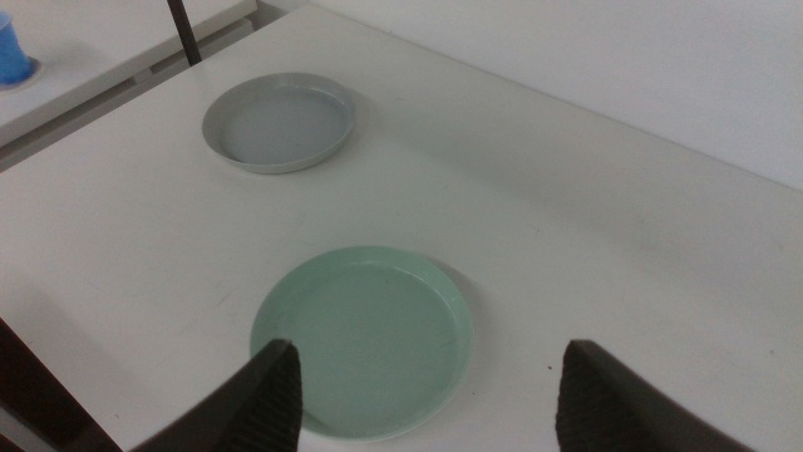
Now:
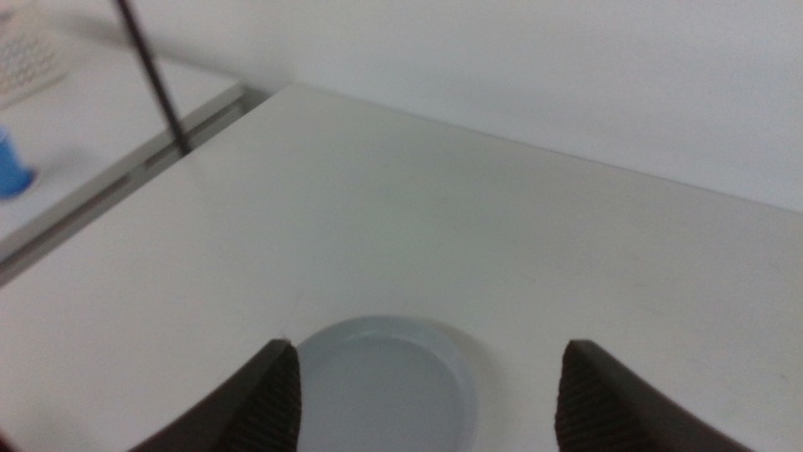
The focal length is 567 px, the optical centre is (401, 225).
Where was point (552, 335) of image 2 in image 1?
[551, 286]
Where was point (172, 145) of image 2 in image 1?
[180, 53]
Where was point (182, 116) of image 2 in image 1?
[192, 24]
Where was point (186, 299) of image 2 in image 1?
[186, 209]
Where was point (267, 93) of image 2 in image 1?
[283, 10]
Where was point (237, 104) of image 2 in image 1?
[250, 19]
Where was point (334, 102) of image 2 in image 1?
[352, 28]
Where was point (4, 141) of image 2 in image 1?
[6, 27]
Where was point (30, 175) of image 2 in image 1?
[32, 65]
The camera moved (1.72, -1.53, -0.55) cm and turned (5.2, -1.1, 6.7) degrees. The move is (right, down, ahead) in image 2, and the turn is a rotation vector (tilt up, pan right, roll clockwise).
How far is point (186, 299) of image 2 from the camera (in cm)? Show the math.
Same point in image 1: (186, 209)
Lens distortion: small
Without the rotation = (186, 209) rotated by (-5.2, 1.1, -6.7) degrees = (200, 285)
Parallax in x = 200 - 186 = 14 px
Pixels from centre = 200 - 401 = -201 px
Depth = (focal length * move right - pixels from centre * move ahead) / parallax = (567 * 1.72 - (-201) * (-0.55)) / 14 = (975.24 - 110.55) / 14 = 864.69 / 14 = 61.8 cm
